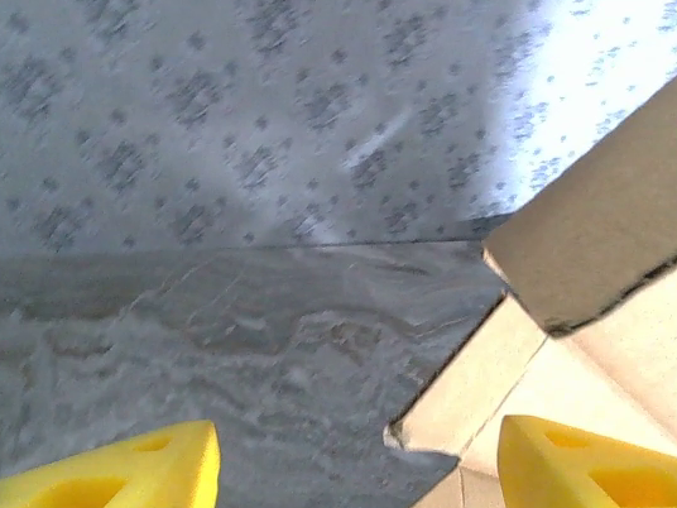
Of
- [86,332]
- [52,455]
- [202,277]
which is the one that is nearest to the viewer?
[52,455]

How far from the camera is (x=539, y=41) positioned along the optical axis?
46.9 centimetres

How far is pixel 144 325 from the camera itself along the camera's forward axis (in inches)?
16.79

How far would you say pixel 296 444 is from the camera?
1.220ft

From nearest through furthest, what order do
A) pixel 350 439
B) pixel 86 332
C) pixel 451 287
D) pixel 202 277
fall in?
pixel 350 439 < pixel 86 332 < pixel 202 277 < pixel 451 287

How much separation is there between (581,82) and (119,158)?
18.24 inches

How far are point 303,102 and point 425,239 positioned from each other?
0.244m

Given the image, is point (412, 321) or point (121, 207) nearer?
point (121, 207)

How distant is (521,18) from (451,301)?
0.282 metres

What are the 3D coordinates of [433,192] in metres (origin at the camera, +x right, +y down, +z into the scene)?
(0.108, -0.069, 0.558)

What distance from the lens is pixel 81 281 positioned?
449 mm

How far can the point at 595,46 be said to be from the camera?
0.491 m

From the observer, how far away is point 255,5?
37.5cm

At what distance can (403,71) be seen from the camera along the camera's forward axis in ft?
1.470

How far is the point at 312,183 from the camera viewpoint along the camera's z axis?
0.500 meters

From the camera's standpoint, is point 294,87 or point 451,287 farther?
point 451,287

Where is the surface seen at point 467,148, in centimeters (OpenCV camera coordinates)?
(13.9, -11.3, 53.0)

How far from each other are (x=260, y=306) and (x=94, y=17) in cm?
26.6

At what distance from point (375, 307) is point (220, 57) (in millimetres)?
268

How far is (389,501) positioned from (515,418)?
1.003 feet

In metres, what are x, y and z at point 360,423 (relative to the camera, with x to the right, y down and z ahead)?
(0.018, 0.137, 0.396)

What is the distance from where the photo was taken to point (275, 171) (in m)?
0.478
